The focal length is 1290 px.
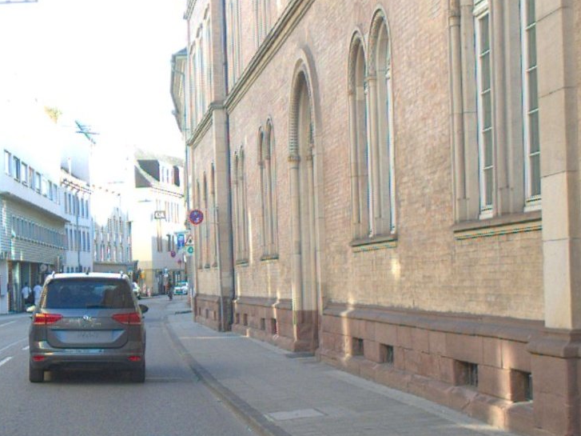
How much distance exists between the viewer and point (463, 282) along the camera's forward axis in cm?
1332

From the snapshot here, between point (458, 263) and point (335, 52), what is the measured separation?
707 centimetres

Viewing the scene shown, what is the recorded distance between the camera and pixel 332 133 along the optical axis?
805 inches

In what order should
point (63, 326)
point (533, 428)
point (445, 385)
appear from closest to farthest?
1. point (533, 428)
2. point (445, 385)
3. point (63, 326)

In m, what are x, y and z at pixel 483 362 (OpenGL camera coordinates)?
(1.81, -1.30, -12.43)

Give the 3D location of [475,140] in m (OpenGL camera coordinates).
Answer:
(1.83, 0.73, -13.28)

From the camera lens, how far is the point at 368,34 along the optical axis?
1755cm

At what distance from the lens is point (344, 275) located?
65.2 ft

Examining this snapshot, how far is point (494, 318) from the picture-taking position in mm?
12357

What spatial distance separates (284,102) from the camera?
25.5 meters

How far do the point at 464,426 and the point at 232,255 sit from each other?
24071 millimetres

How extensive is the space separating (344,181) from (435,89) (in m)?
5.37

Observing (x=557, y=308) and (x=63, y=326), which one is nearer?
(x=557, y=308)

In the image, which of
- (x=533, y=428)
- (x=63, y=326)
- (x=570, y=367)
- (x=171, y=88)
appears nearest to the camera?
(x=570, y=367)

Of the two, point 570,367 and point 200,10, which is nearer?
point 570,367

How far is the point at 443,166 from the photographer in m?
14.0

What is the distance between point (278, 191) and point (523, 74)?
14.9m

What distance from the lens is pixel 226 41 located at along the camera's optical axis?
117 ft

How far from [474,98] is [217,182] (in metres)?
22.7

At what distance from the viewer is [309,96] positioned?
23.6m

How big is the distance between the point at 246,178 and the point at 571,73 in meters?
24.1

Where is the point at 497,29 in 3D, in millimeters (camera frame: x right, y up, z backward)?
(1852, 1618, -12082)

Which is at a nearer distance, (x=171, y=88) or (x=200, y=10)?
(x=200, y=10)
